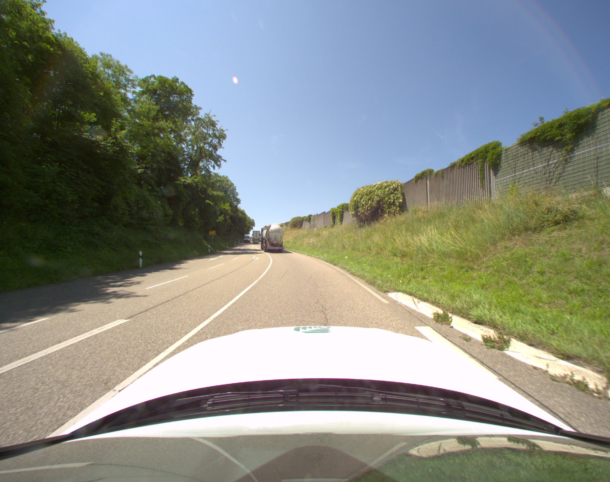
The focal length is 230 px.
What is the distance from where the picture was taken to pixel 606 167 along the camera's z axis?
8023 mm

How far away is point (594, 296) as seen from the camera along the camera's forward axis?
14.6ft

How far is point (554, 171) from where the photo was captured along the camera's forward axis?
9.52m

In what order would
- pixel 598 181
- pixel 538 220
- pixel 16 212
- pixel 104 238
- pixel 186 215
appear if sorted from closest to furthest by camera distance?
pixel 538 220
pixel 598 181
pixel 16 212
pixel 104 238
pixel 186 215

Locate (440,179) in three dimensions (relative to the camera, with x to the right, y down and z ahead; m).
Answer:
(9.11, -4.10, 15.81)

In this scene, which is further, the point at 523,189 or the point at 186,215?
the point at 186,215

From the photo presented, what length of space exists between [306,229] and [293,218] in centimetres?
2152

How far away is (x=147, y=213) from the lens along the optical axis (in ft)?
67.1

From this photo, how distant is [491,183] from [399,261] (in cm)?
689

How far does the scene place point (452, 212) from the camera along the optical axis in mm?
11818

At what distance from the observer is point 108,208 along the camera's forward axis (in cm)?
1639

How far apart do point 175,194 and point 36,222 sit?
17.9 meters

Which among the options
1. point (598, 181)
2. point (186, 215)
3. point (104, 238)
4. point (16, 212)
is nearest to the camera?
point (598, 181)

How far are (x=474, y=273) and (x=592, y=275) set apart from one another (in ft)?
7.57

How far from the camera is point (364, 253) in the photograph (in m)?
16.1

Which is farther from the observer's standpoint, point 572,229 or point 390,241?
point 390,241

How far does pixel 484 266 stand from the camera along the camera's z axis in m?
7.08

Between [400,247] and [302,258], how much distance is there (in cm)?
1042

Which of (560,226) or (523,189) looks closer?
(560,226)

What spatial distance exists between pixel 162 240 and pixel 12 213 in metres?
9.86

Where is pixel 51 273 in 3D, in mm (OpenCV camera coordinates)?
(-10899, 1391, 9645)

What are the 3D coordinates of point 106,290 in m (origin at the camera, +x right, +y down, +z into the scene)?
(-6.30, 1.57, 7.07)

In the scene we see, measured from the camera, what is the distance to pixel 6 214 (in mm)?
10509
